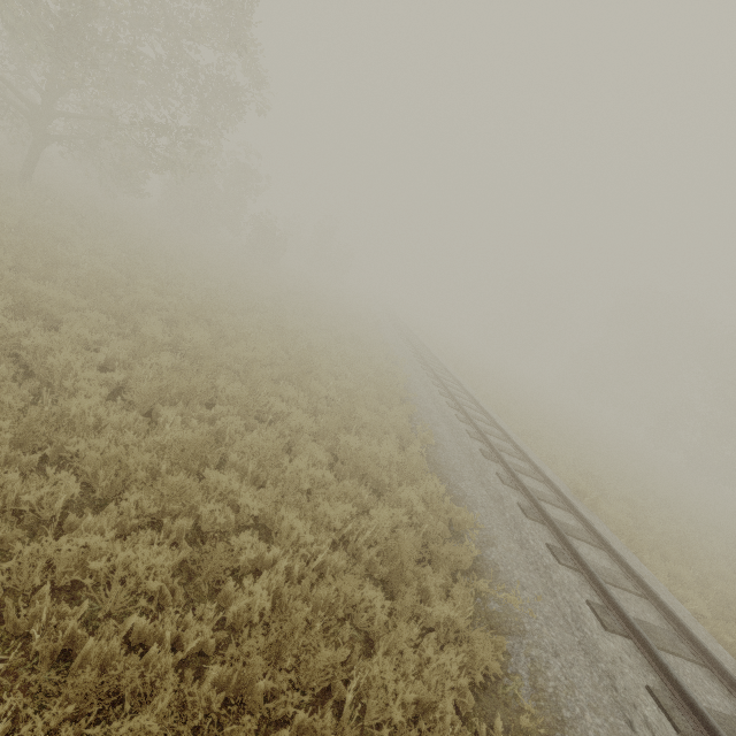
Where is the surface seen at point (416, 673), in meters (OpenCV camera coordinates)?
(0.53, 3.29, 3.97)

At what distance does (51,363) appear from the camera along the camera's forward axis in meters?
5.57

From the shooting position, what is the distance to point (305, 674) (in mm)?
3270

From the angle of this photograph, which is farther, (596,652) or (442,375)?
(442,375)

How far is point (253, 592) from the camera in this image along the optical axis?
391 centimetres

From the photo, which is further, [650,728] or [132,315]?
[132,315]

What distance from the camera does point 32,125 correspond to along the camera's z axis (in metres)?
14.5

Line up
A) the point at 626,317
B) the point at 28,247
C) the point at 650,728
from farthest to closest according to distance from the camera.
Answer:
the point at 626,317, the point at 28,247, the point at 650,728

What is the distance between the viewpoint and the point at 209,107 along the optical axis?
17.0 metres

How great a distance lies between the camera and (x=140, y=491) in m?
4.12

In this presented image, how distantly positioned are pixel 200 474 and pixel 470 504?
5155 mm

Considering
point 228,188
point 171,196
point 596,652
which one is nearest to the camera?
point 596,652

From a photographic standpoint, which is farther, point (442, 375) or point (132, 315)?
point (442, 375)

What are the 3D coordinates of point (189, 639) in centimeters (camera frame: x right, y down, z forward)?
(-155, 236, 320)

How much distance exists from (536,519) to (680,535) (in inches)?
353

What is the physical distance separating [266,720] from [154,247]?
17097mm

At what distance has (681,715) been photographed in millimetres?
4410

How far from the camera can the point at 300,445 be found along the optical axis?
6.95 m

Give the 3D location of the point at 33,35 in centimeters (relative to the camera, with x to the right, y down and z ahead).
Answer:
(-985, -982, 1085)
